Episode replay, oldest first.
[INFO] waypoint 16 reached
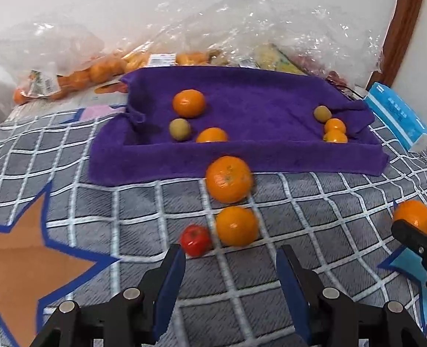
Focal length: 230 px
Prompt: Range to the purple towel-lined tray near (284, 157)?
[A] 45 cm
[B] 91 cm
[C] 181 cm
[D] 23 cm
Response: D

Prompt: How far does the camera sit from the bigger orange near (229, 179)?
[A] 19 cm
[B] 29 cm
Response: A

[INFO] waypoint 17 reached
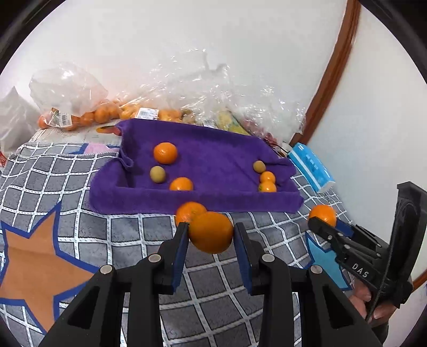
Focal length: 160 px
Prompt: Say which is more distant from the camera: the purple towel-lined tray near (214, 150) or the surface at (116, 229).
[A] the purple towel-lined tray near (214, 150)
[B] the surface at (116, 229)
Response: A

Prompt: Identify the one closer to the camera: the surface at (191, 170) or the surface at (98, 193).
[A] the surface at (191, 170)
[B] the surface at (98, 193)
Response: B

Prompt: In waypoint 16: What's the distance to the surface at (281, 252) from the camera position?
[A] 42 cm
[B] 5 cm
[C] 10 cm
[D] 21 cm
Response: C

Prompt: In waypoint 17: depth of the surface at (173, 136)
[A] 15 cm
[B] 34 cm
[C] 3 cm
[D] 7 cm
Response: B

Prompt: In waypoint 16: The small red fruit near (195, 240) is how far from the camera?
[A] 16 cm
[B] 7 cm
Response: A

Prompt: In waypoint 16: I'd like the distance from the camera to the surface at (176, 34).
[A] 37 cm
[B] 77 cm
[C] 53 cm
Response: A

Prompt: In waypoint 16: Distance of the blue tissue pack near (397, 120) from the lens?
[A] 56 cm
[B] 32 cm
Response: B

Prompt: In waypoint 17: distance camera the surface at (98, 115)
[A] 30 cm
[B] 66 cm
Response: A

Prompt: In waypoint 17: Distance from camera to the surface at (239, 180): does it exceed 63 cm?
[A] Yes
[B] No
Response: B

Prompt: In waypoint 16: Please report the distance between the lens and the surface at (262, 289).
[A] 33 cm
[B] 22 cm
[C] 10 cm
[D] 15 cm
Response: D

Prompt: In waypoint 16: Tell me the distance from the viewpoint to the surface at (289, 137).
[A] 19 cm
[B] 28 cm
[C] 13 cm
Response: B

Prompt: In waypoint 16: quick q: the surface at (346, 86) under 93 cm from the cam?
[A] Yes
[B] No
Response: A

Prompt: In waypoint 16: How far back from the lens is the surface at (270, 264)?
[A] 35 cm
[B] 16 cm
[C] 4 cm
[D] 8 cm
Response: B

